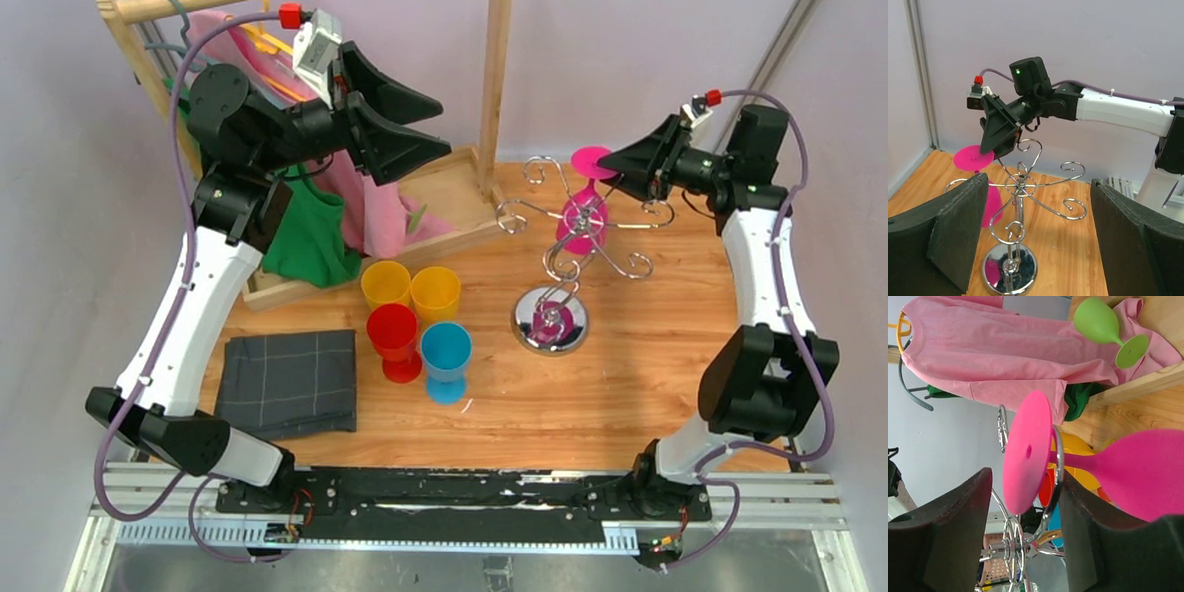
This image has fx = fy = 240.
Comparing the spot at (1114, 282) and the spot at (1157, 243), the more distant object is the spot at (1114, 282).
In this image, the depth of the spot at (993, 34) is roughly 72 cm.
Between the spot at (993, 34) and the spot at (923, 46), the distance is 24 cm.
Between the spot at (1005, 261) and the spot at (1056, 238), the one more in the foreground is the spot at (1005, 261).
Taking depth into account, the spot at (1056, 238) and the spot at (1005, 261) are 17 cm apart.
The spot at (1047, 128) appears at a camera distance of 88 cm.
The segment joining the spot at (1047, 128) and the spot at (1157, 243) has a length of 82 cm.
